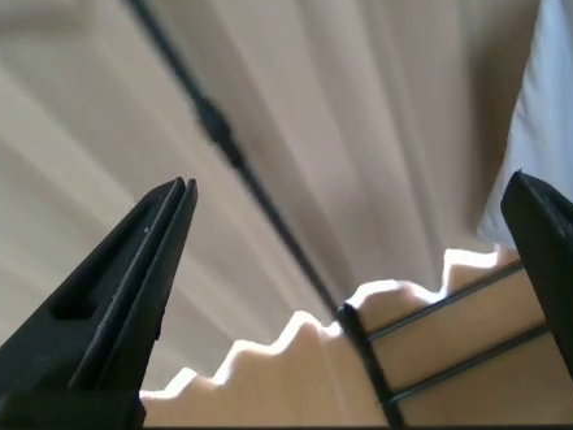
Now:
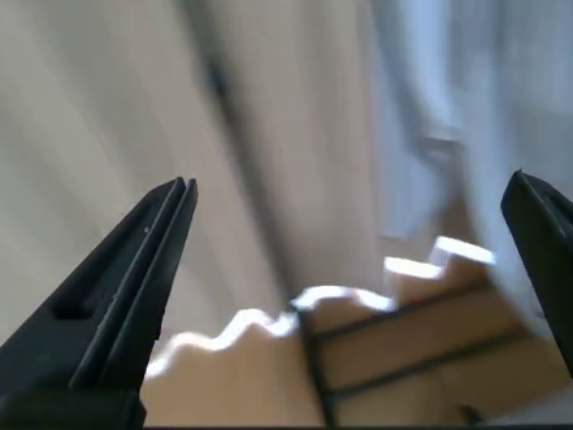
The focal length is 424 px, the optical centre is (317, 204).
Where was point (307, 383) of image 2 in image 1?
[366, 383]
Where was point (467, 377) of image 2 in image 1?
[535, 364]
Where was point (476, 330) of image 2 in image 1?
[541, 311]
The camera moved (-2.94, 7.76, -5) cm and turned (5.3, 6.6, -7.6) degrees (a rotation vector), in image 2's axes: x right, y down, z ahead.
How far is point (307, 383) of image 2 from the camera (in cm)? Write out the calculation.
Match in image 1: (366, 383)
Lens distortion: small
Corrected for the turn = (366, 383) rotated by (-5.3, -6.6, 7.6) degrees = (290, 432)
Shift in y = 432 - 383 = 49 px
Pixels from centre = 432 - 204 = 228 px
Depth = (focal length * move down - pixels from centre * move ahead) / shift = (424 * 7.76 - 228 * (-5)) / 49 = (3290.24 - (-1140)) / 49 = 4430.24 / 49 = 90.4 cm
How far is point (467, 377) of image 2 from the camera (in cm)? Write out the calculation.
Match in image 1: (535, 364)
Lens distortion: small
Corrected for the turn = (535, 364) rotated by (-5.3, -6.6, 7.6) degrees = (459, 426)
Shift in y = 426 - 377 = 49 px
Pixels from centre = 426 - 204 = 222 px
Depth = (focal length * move down - pixels from centre * move ahead) / shift = (424 * 7.76 - 222 * (-5)) / 49 = (3290.24 - (-1110)) / 49 = 4400.24 / 49 = 89.8 cm
